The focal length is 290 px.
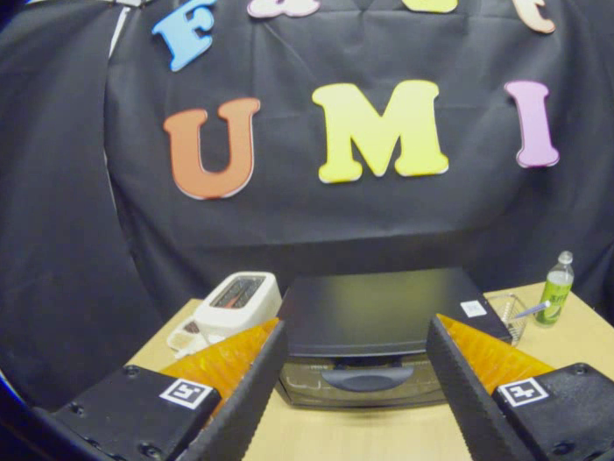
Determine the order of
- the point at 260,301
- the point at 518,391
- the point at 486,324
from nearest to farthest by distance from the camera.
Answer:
1. the point at 518,391
2. the point at 486,324
3. the point at 260,301

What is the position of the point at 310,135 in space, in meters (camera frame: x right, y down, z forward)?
(0.002, -0.291, 0.733)

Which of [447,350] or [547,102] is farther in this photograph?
[547,102]

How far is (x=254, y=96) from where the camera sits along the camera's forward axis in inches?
28.68

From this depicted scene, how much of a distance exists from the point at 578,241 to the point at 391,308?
847 millimetres

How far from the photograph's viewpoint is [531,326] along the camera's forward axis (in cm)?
43.3

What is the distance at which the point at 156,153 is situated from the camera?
802 millimetres

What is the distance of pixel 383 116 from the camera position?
68.9 centimetres

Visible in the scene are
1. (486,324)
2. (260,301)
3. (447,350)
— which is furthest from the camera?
(260,301)

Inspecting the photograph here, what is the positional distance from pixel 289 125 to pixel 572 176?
0.908 m

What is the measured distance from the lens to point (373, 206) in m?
0.737

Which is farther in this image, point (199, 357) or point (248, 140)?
point (248, 140)

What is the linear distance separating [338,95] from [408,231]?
470 mm

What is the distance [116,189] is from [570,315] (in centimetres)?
135.8

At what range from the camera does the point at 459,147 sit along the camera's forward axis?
0.668 meters

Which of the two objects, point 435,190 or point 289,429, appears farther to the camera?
point 435,190

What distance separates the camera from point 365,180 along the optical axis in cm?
73.0

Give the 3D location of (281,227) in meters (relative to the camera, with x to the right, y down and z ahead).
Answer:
(-0.070, -0.009, 0.784)

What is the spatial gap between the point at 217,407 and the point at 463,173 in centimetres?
79.1

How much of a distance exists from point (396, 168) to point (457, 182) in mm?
176

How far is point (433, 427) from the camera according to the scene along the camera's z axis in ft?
0.973

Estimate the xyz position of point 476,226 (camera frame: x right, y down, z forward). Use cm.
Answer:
(46.9, -0.9, 69.9)

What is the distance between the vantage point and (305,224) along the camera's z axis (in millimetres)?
773
